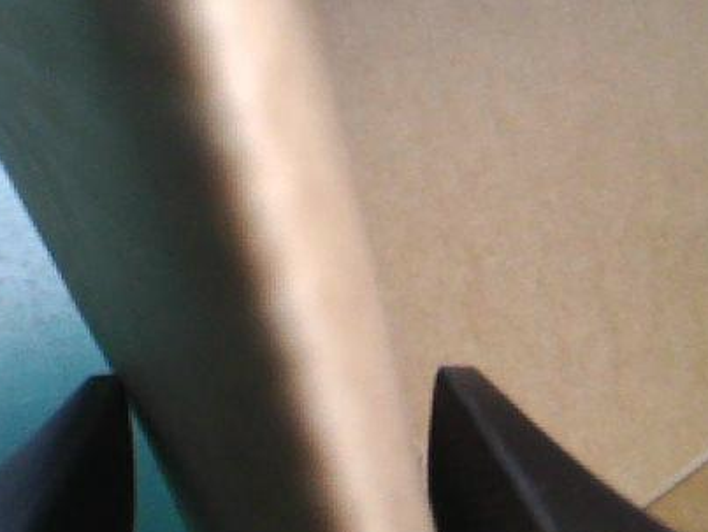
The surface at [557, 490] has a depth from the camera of 89 mm.
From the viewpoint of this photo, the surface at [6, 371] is 290 mm away.
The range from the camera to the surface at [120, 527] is 110 mm.
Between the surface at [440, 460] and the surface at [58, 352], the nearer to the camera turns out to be the surface at [440, 460].
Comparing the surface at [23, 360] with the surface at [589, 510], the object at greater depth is the surface at [23, 360].
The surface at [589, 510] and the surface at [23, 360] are 249 mm apart.
